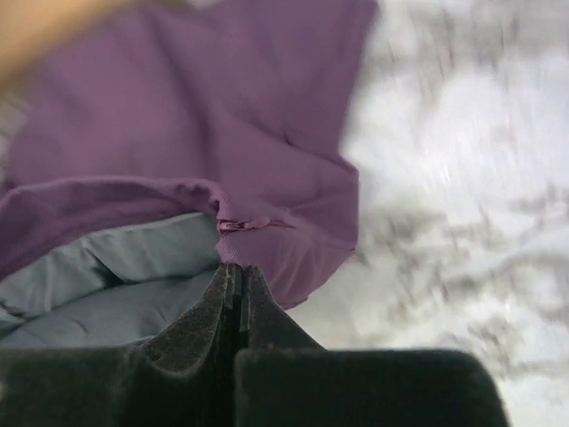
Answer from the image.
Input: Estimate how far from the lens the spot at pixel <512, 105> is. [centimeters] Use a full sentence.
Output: Relative to the camera, the spot at pixel <512, 105> sits at a depth of 29.5 centimeters.
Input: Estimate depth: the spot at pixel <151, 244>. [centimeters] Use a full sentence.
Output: The estimated depth of the spot at pixel <151, 244> from the camera is 23.9 centimeters.
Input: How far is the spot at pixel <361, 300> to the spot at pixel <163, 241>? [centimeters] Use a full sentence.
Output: The actual distance between the spot at pixel <361, 300> and the spot at pixel <163, 241> is close to 16.4 centimeters.
